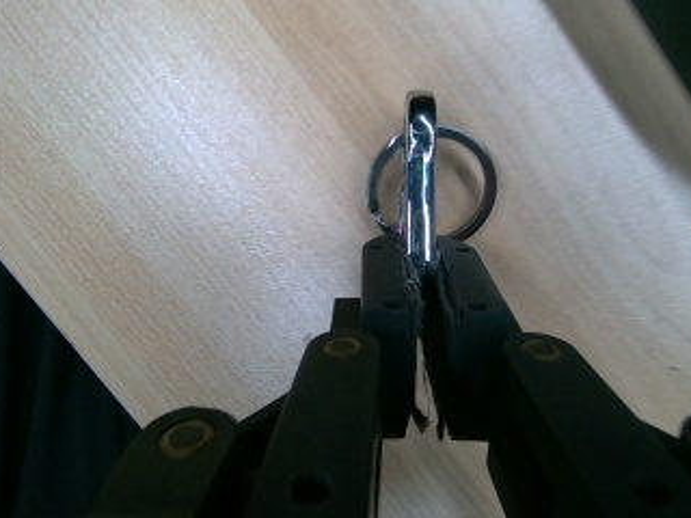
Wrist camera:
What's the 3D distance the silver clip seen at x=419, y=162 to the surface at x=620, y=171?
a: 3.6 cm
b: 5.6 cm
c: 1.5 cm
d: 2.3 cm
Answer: b
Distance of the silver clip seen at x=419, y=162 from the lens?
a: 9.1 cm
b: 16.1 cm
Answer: a
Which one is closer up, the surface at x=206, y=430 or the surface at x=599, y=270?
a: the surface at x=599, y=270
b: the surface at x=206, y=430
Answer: b
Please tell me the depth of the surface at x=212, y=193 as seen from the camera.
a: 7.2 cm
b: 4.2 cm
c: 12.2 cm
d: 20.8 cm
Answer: c
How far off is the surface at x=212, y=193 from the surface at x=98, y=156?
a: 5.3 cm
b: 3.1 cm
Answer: b
